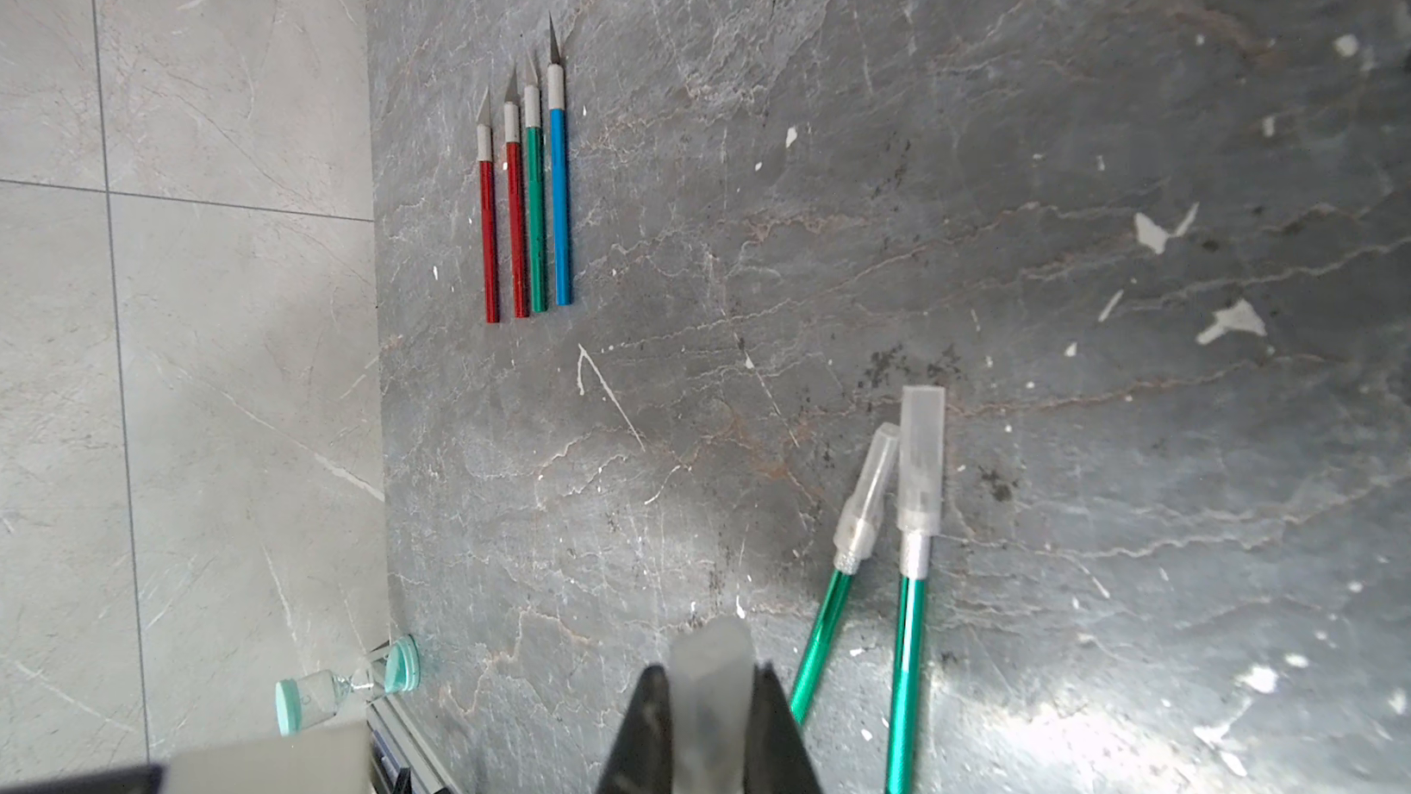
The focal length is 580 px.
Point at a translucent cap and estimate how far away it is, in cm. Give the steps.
Pixel: (862, 511)
Edge pixels: (844, 573), (887, 424)
Span in the image = sqrt((887 - 844)^2 + (573 - 424)^2) = 155 px
Actual span: about 4.9 cm
Distance from the camera = focal length * actual span / span in the image = 580 * 4.9 / 155 = 18.3 cm
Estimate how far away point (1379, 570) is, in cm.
11.3
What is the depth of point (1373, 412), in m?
0.11
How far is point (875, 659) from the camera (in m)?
0.19
